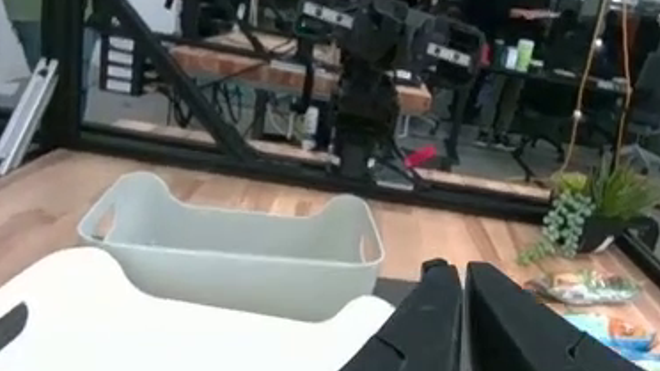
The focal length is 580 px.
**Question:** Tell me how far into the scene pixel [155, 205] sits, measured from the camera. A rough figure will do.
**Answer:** Approximately 49 centimeters.

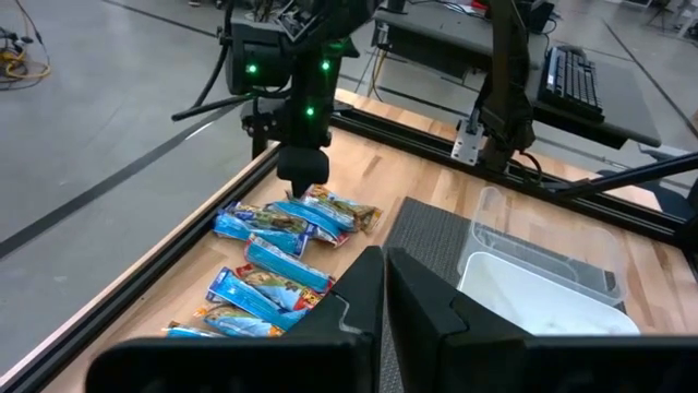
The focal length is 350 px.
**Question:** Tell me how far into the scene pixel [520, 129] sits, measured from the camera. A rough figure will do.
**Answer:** Approximately 63 centimeters.

